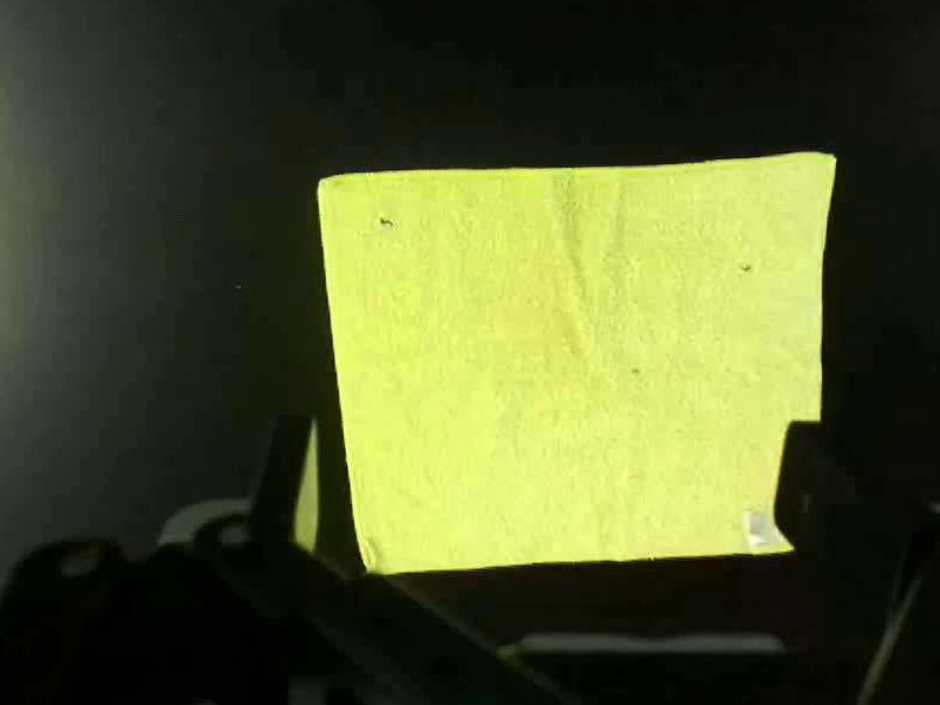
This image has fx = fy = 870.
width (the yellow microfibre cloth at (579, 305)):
36.1 centimetres
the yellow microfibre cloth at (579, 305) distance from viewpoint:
63.6 centimetres
